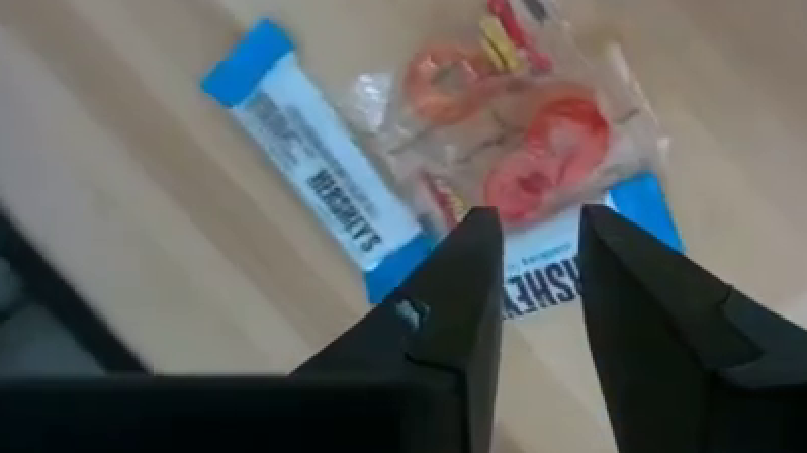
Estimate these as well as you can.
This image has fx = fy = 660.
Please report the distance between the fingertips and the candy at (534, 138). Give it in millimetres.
approximately 89 mm
